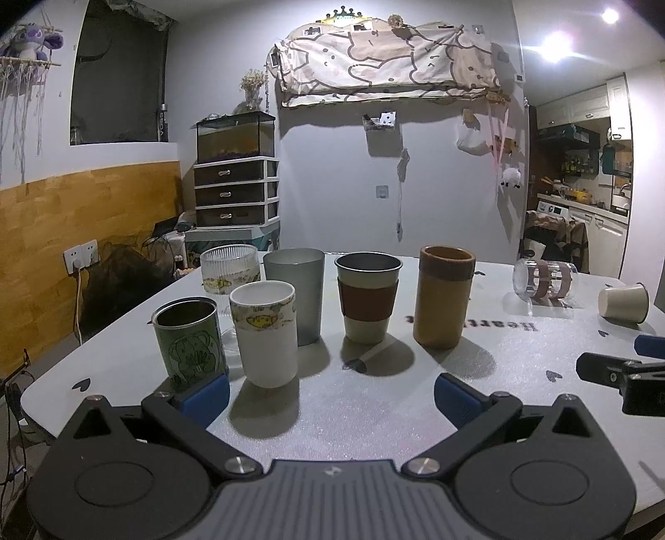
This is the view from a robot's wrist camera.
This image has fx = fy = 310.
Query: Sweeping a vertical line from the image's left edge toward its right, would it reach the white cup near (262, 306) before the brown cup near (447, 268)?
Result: yes
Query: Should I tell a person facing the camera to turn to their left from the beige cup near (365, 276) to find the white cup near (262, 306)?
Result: no
